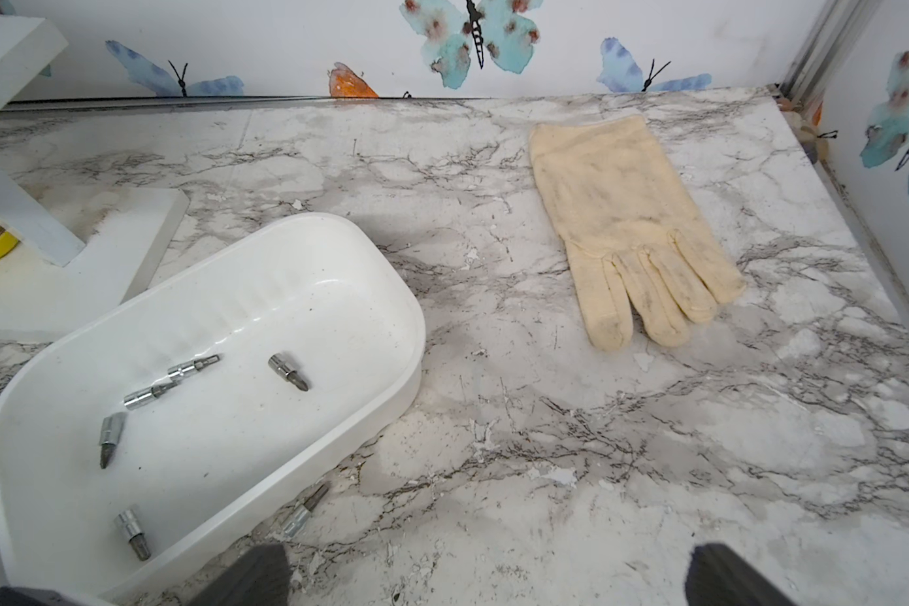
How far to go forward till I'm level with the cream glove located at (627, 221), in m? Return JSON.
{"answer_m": 0.323}
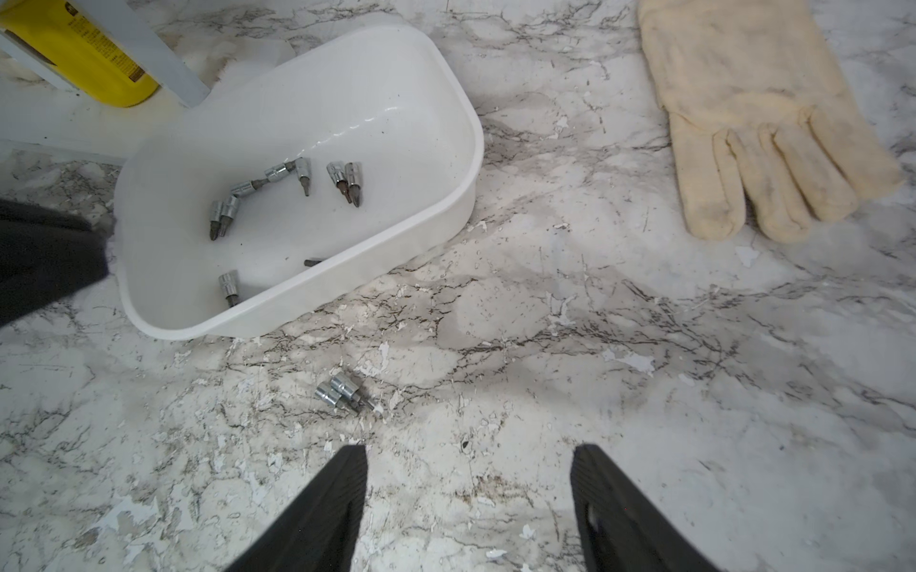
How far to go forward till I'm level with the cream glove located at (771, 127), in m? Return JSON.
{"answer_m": 0.199}
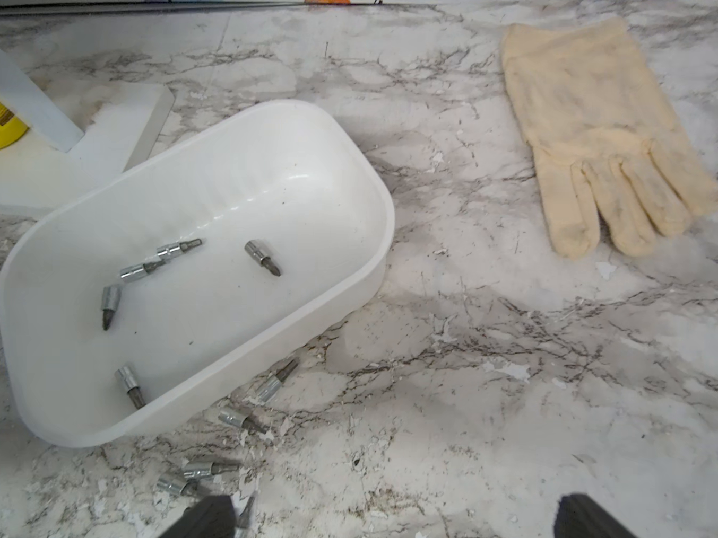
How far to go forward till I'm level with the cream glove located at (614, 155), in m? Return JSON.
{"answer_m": 0.263}
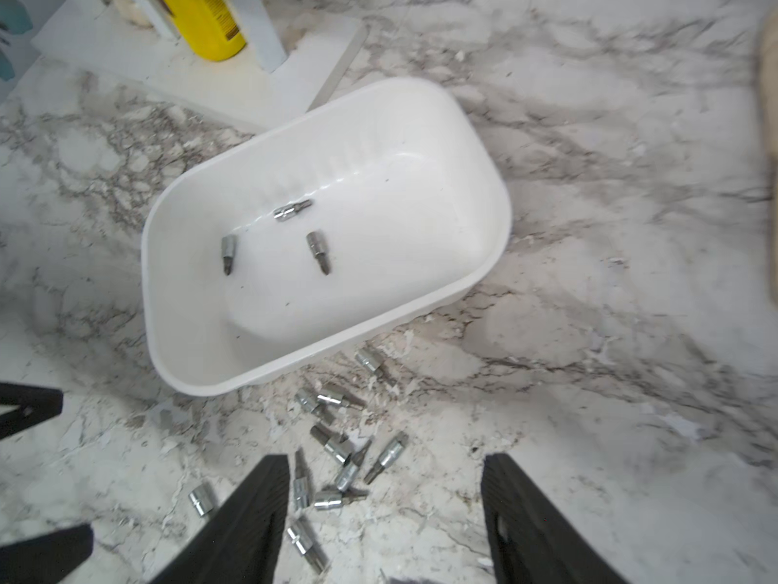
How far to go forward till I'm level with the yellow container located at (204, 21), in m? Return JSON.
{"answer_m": 0.331}
